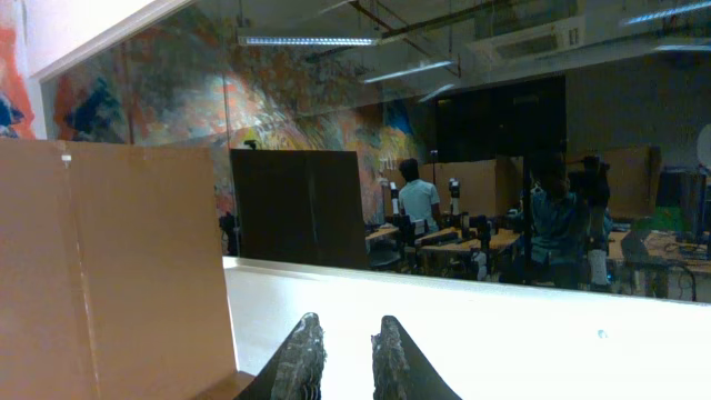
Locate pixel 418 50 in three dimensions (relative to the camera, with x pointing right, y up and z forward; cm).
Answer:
(64.4, 144.7, 351.1)

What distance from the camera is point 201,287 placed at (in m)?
1.11

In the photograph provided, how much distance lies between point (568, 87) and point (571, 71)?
0.520 ft

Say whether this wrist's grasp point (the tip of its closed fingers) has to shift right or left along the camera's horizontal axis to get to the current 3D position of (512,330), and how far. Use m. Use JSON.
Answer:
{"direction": "right", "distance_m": 0.328}

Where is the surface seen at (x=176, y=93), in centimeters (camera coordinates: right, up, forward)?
(-125.2, 74.5, 254.8)

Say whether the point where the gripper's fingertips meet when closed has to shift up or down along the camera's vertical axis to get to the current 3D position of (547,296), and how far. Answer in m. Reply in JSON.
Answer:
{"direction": "down", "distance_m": 0.155}

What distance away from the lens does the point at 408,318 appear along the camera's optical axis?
85.8 centimetres

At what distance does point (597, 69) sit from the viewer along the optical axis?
358.6 centimetres

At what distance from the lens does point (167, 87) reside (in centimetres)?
249.5

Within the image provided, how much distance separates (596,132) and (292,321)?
381.7cm

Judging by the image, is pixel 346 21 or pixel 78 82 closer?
pixel 78 82

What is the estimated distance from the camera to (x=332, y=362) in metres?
1.00

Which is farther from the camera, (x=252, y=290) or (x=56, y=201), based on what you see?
(x=252, y=290)

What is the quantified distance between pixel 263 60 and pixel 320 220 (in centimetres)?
218.8

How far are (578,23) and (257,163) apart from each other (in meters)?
3.08

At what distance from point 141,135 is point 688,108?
454.0 cm

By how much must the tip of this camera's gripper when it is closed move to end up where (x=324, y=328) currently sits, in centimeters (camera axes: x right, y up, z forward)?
(-7.6, -32.4, 90.3)

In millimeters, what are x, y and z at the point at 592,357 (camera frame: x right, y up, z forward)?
(446, -294, 663)

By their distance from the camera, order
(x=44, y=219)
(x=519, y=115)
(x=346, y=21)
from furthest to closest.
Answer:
(x=519, y=115) > (x=346, y=21) > (x=44, y=219)

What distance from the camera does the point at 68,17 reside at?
1674mm

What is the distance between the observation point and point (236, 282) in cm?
116.9

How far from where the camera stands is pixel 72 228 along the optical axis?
848 millimetres

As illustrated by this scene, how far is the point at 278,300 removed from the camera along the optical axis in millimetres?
1078

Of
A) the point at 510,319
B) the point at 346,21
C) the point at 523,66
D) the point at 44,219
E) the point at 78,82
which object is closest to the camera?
the point at 510,319

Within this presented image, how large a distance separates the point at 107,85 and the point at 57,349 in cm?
191.2

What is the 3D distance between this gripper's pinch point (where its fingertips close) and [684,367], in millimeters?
784
